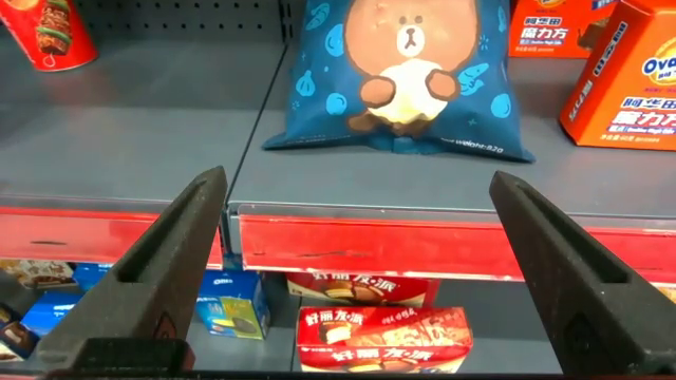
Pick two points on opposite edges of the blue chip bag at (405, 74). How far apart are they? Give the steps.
Physical span: about 15.1 cm
Endpoints: (292, 69), (508, 80)
Apparent span = sqrt((508 - 292)^2 + (80 - 69)^2) = 216 px
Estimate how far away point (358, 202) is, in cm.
23.6
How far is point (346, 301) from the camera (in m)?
0.621
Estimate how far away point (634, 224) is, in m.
0.221
